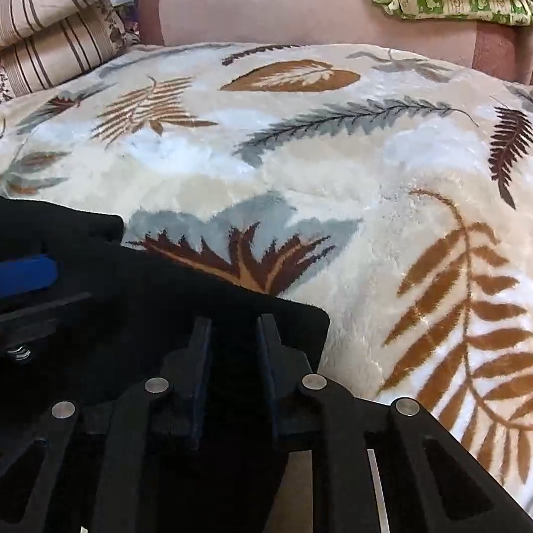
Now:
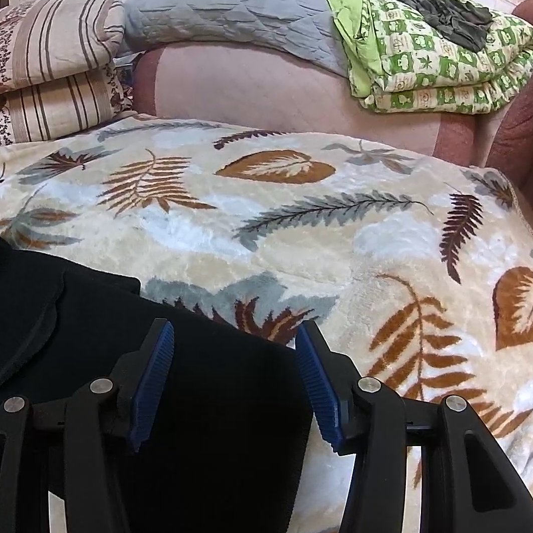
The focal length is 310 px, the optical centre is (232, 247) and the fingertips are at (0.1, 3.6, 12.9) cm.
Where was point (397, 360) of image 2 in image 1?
[435, 311]
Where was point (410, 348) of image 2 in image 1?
[454, 294]
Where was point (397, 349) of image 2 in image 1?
[435, 294]
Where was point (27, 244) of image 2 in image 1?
[18, 193]
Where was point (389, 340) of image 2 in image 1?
[425, 282]
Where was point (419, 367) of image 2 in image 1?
[465, 321]
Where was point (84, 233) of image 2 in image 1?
[72, 170]
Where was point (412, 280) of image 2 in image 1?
[456, 199]
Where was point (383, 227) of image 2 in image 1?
[417, 135]
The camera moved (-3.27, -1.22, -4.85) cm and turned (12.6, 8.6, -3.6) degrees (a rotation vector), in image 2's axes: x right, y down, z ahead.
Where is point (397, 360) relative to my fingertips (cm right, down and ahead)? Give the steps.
In image 1: (435, 311)
Lens distortion: too large to triangulate
Depth ≈ 17.0 cm
Right of the camera ≈ 10.6 cm
Down from the camera ≈ 7.3 cm
Offset = (right, down, depth) − fingertips = (10.6, 7.3, 17.0) − (0.1, 3.6, 12.9) = (10.5, 3.7, 4.1) cm
Is that point where the fingertips would close? no
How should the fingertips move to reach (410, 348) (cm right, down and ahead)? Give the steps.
In image 1: (454, 294)
Lens distortion: too large to triangulate
Depth ≈ 17.5 cm
Right of the camera ≈ 12.0 cm
Down from the camera ≈ 6.8 cm
Offset = (right, down, depth) − fingertips = (12.0, 6.8, 17.5) − (0.1, 3.6, 12.9) = (11.9, 3.2, 4.6) cm
Is that point where the fingertips would close? no
